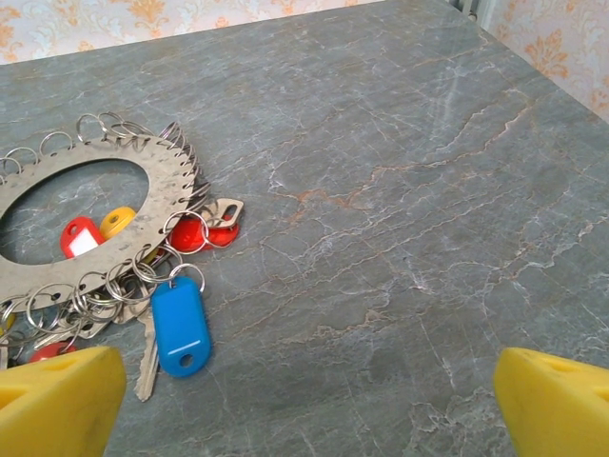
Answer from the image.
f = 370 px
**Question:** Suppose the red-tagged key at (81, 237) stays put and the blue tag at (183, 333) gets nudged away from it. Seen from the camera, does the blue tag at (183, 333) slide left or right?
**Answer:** right

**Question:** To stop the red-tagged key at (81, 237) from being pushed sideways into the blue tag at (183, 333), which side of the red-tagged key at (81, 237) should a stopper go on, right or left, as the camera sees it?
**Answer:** right

